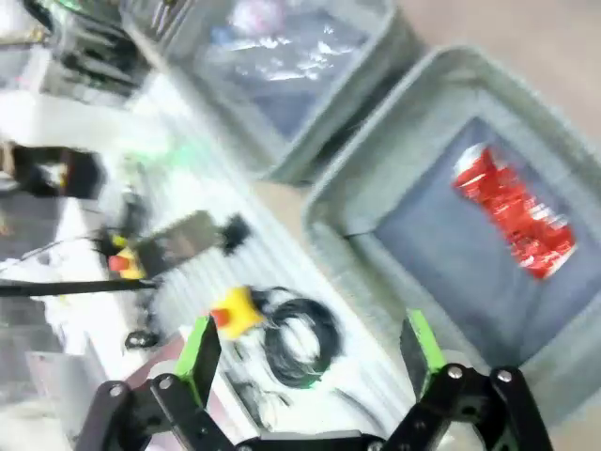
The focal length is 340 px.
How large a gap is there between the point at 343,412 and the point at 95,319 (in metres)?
0.727

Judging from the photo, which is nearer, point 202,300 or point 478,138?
point 478,138

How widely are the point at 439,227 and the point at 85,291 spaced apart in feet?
1.825

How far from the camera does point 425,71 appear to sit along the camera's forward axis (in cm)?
23.5

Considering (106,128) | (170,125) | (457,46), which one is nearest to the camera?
(457,46)

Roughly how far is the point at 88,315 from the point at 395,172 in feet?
3.053

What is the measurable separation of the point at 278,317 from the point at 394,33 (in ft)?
1.536

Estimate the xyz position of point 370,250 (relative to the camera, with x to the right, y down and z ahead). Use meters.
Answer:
(0.071, 0.019, 0.341)

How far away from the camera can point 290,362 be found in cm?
54.8

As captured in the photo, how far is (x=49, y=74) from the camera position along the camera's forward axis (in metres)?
1.626

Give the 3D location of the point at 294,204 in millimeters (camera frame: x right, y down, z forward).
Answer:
(-7, -34, 410)

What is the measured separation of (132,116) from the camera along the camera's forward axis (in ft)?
2.482

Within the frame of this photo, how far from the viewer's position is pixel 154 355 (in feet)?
2.262

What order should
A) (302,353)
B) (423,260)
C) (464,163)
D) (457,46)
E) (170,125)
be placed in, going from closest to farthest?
(457,46)
(464,163)
(423,260)
(302,353)
(170,125)

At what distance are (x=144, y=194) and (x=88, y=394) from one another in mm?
646

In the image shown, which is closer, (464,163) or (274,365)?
(464,163)

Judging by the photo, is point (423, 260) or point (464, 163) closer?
point (464, 163)

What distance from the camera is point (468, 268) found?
29.1cm

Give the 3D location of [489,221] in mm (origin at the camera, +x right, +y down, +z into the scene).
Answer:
(174, -10, 279)

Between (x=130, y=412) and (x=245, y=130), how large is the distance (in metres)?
0.388

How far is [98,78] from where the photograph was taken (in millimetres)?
1928

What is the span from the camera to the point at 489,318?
0.910ft

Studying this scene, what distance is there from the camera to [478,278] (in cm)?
28.5
